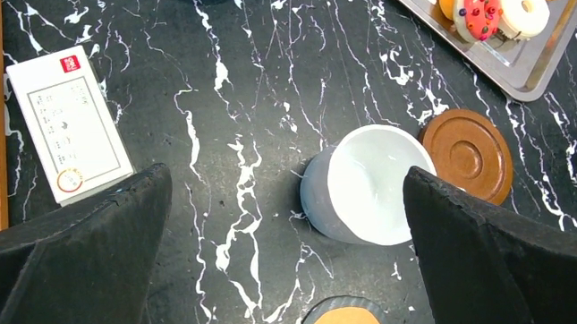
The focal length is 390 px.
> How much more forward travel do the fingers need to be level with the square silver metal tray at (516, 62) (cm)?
Approximately 27.3 centimeters.
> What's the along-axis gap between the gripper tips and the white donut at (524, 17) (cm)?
Approximately 29.7 centimeters.
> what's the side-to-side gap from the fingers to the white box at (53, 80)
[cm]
17.8 centimeters left.
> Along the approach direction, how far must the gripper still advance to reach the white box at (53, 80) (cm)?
Approximately 13.1 centimeters.
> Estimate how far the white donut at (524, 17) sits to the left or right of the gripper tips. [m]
0.268 meters right.
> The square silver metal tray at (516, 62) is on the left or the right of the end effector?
Right.
